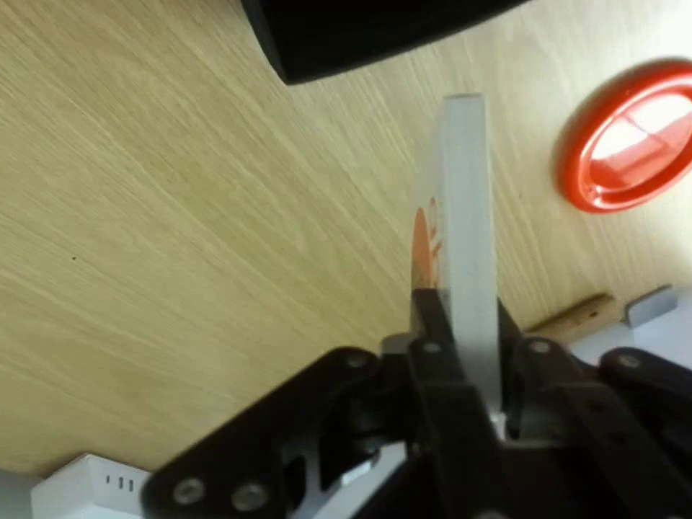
What distance is the book at (x=469, y=231) from the camera at? Tell me briefly.
Answer: Roughly 14.1 cm from the viewpoint.
Quick one: the red plate at (x=651, y=138) nearer the lens than the point at (x=11, y=73)?
Answer: No
Depth to the point at (x=388, y=285), please. Tell me briefly.
Answer: About 47.5 cm.
Roughly how far is the point at (x=388, y=285) from the book at (x=469, y=231) in the actual scene? Tell me briefly.
Answer: Straight line: 33.6 cm.
How far off is the point at (x=654, y=360) from whoever took this picture? Tell me briefly.
Answer: Looks like 11.9 cm.
Please report the distance between the lens and the point at (x=247, y=176). Tell me briefly.
Answer: It's 35.7 cm away.
the depth at the point at (x=117, y=179)? Tell me briefly.
Answer: It's roughly 33.5 cm from the lens.
